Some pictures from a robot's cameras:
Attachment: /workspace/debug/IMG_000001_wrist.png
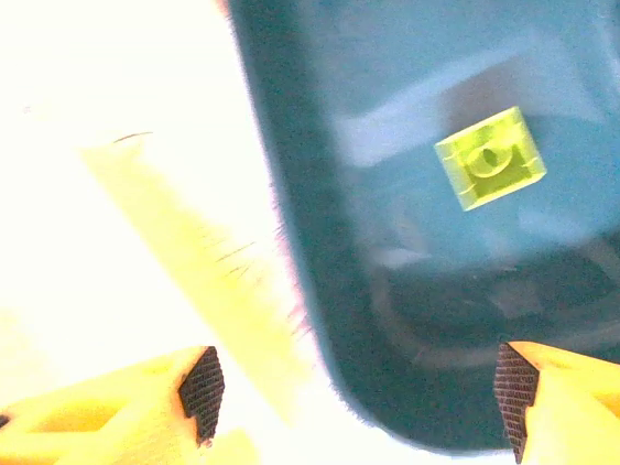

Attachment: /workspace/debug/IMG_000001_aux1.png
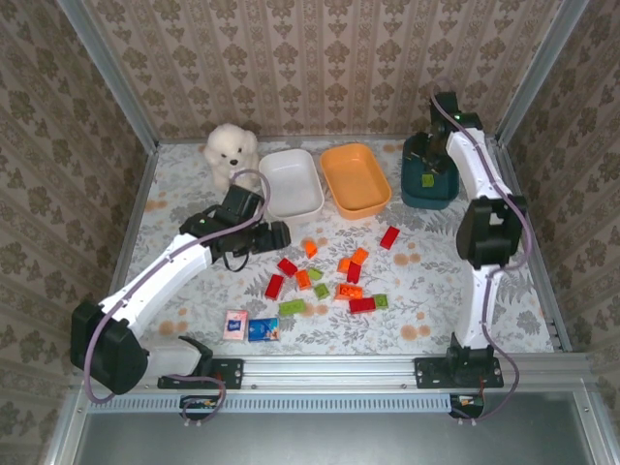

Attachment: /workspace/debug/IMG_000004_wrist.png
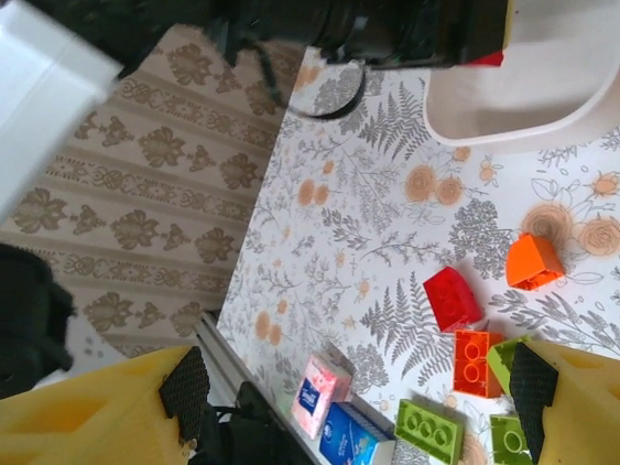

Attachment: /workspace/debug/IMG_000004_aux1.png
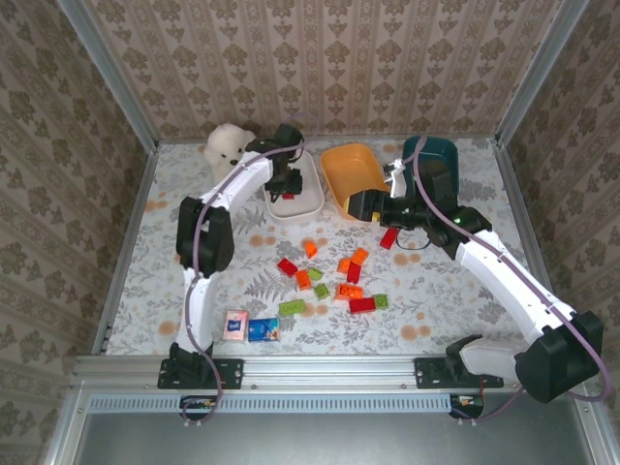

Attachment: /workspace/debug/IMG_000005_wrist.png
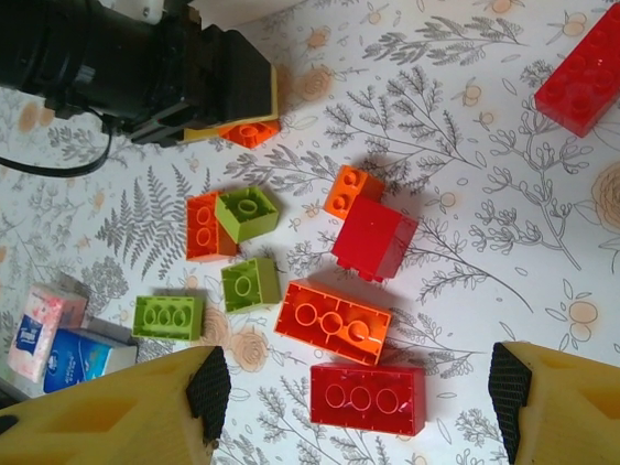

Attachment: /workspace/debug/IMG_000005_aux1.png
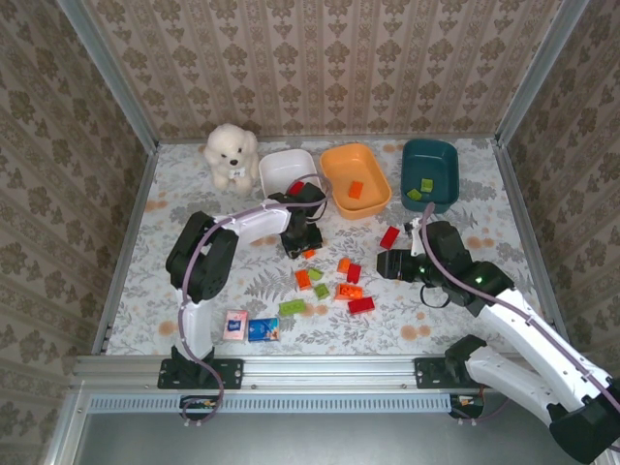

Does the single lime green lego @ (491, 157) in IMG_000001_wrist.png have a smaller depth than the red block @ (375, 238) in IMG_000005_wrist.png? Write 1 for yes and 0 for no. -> 1
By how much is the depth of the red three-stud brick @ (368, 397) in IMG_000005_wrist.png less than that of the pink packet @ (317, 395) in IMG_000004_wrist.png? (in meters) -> 0.215 metres
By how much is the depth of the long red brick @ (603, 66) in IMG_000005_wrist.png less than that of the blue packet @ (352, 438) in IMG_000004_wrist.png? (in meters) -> 0.181 metres
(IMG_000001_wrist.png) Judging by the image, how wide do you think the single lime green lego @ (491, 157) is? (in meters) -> 0.041 metres
